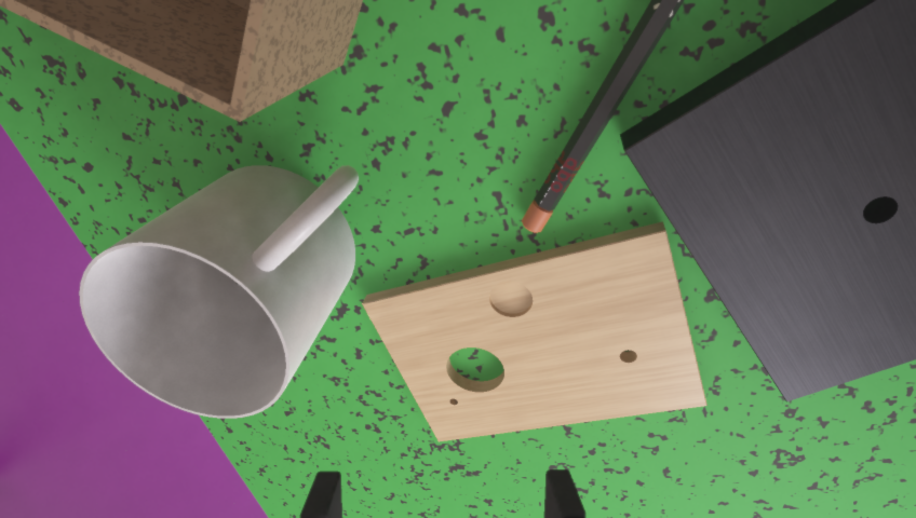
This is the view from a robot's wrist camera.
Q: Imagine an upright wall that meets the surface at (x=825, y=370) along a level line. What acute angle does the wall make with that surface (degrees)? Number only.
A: 90
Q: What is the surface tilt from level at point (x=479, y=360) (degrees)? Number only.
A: 0
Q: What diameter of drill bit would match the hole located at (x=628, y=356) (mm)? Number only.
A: 9
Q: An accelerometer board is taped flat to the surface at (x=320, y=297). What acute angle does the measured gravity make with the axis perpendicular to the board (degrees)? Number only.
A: 89
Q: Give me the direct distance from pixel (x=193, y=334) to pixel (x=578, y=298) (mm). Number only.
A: 192
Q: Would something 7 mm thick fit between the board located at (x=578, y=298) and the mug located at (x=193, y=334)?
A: yes
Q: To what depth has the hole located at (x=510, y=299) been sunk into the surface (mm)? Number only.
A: 3
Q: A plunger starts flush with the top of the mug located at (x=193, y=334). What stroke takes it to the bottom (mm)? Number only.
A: 80
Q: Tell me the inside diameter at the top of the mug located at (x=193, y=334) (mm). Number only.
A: 87
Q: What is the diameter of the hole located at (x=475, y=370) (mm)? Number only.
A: 33
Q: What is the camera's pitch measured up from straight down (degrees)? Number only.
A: 32
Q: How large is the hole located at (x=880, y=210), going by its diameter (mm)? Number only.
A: 11
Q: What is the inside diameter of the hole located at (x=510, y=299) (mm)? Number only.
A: 22
